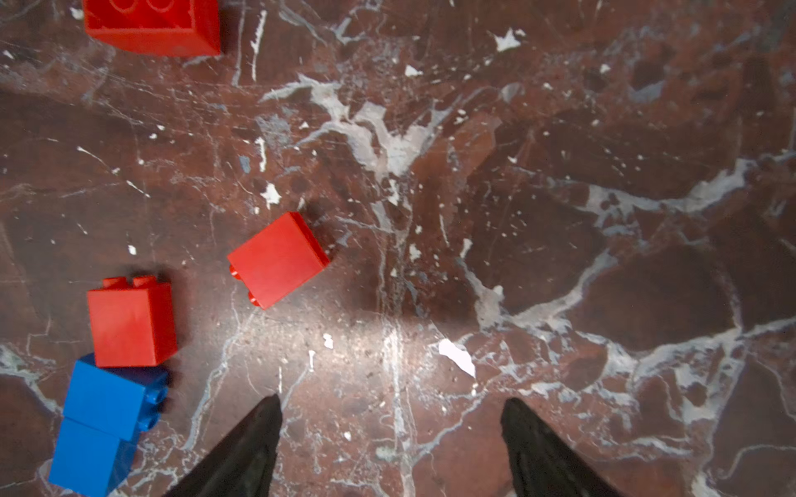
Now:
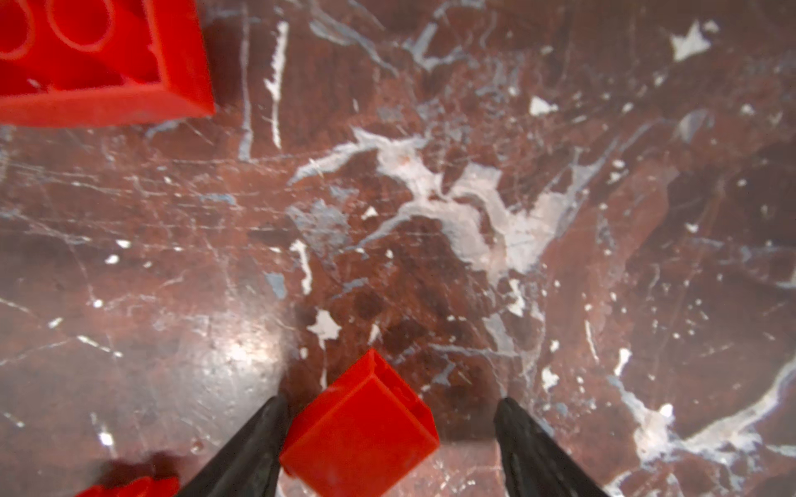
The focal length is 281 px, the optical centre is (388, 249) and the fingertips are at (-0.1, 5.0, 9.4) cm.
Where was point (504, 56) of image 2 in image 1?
[390, 39]
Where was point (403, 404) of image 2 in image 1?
[305, 237]
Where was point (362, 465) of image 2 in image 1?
[276, 272]
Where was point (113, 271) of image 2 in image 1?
[152, 143]
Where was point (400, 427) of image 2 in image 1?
[301, 250]
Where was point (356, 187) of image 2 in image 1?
[297, 109]
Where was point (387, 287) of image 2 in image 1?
[311, 174]
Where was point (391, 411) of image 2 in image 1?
[297, 239]
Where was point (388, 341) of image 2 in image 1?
[309, 210]
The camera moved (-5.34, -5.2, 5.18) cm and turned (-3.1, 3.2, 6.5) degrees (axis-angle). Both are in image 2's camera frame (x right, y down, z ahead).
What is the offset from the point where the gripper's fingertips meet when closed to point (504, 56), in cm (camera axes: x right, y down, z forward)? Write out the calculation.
Same point in image 1: (390, 39)
Lens distortion: small
Without the rotation = (390, 39) rotated by (3.1, -3.2, -6.5) degrees = (348, 16)
Shift in x = 348 - 504 = -156 px
Pixels from centre = 348 - 388 = -40 px
Depth = (focal length * move right - pixels from centre * move ahead) / shift = (281 * (-5.34) - (-40) * 5.18) / (-156) = (-1500.54 - (-207.2)) / (-156) = -1293.34 / (-156) = 8.3 cm
Right of the camera ≈ 3.4 cm
Down from the camera ≈ -5.4 cm
Offset = (right, down, depth) - fingertips = (3.4, -5.4, 8.3) - (-0.1, 5.0, 9.4) = (3.5, -10.4, -1.1) cm
Between the fingers? no
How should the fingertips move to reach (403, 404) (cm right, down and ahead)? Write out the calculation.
Same point in image 1: (305, 237)
Lens distortion: small
Without the rotation = (305, 237) rotated by (3.1, -3.2, -6.5) degrees = (286, 232)
Shift in y = 232 - 404 = -172 px
Pixels from centre = 232 - 249 = -17 px
Depth = (focal length * move down - pixels from centre * move ahead) / shift = (281 * (-5.2) - (-17) * 5.18) / (-172) = (-1461.2 - (-88.06)) / (-172) = -1373.14 / (-172) = 8.0 cm
Right of the camera ≈ 0.4 cm
Down from the camera ≈ 4.1 cm
Offset = (right, down, depth) - fingertips = (0.4, 4.1, 8.0) - (-0.1, 5.0, 9.4) = (0.5, -0.9, -1.4) cm
Between the fingers? maybe
